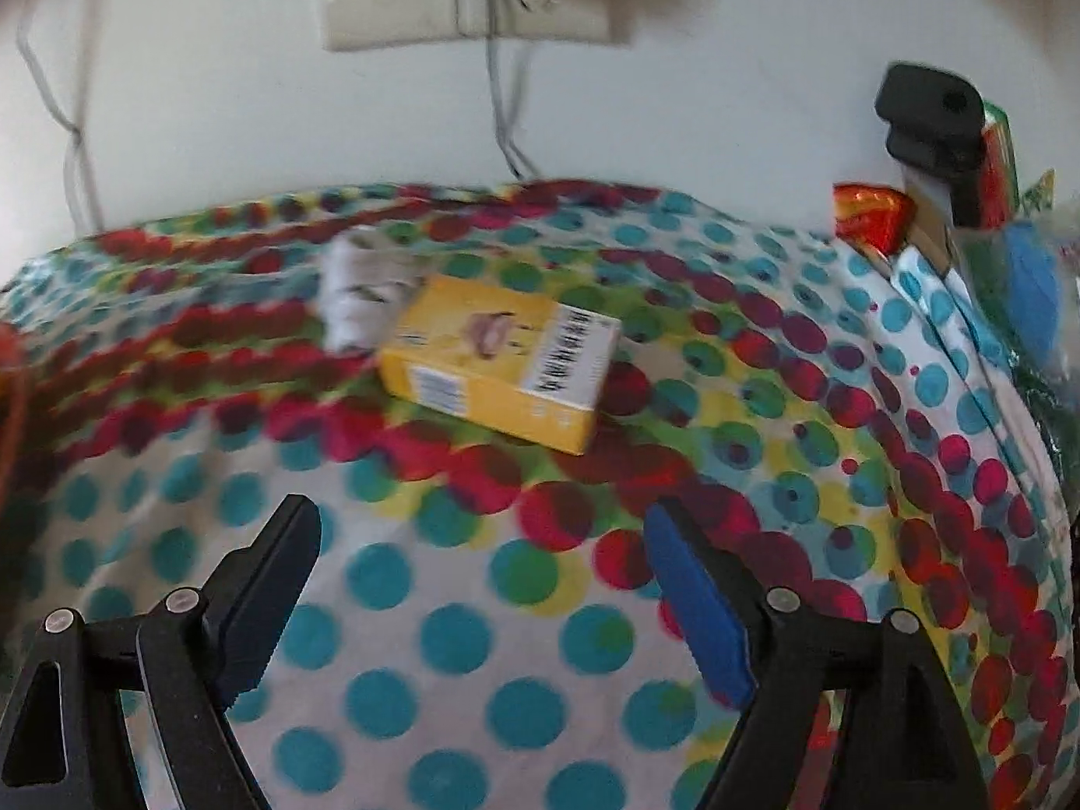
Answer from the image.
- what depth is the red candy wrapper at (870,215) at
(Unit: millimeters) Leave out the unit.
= 262
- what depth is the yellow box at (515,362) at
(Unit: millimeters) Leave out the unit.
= 176
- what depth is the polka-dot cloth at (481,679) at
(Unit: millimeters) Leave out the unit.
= 129
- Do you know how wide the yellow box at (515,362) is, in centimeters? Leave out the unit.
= 5.7
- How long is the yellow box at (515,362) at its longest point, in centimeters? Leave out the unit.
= 8.4
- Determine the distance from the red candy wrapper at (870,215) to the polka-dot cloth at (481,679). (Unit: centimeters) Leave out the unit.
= 39.2
